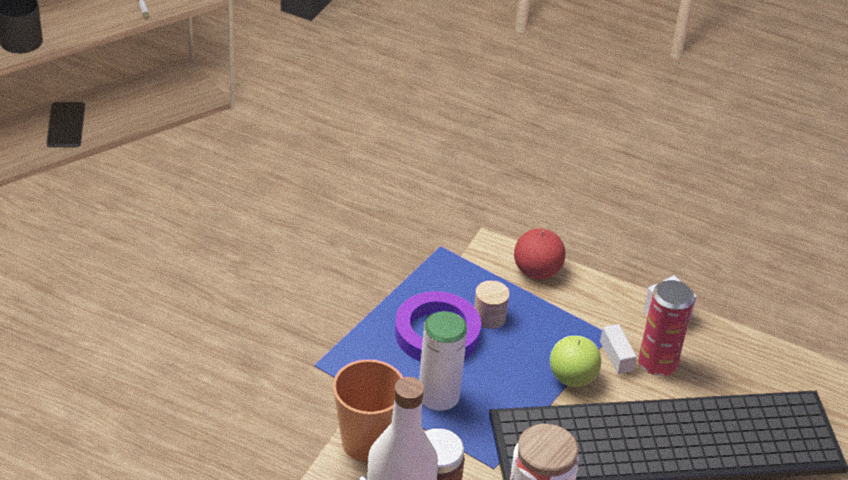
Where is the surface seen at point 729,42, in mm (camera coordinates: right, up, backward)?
(746, 482, -3929)

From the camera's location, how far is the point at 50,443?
9.449 feet

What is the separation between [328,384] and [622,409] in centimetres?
107.2

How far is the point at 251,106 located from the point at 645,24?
40.13 inches

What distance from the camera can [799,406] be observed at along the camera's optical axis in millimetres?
2069

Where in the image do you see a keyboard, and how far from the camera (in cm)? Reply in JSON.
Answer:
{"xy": [686, 437], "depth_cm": 201.9}

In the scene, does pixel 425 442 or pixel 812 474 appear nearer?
pixel 425 442

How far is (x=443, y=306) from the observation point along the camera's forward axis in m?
2.165

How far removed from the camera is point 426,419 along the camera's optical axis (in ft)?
6.680

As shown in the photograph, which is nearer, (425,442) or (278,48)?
(425,442)

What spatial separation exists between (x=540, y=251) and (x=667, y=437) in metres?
0.327

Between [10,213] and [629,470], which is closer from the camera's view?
[629,470]

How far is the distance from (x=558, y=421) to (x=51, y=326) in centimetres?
138.4

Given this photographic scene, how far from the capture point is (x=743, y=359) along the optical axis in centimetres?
215.2

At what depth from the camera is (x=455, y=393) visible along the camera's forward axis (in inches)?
80.00

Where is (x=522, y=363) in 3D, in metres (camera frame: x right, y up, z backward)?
(0.130, -0.163, -2.118)

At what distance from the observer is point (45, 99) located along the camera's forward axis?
11.811 feet

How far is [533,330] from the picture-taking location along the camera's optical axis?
7.099 feet
